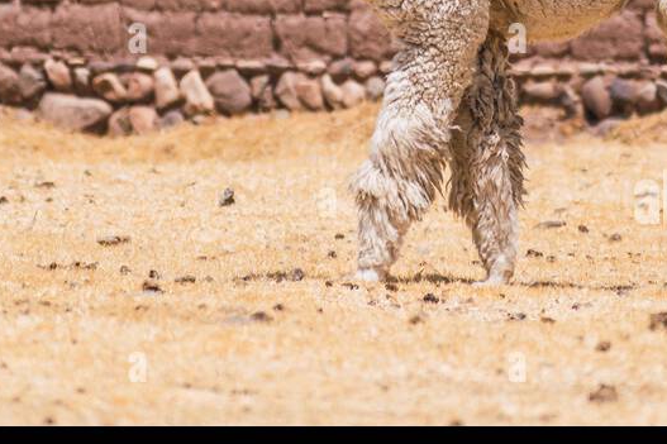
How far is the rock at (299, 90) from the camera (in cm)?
1369.5
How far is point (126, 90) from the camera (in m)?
14.039
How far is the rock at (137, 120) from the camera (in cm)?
1399.2
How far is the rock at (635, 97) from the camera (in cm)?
1338.3
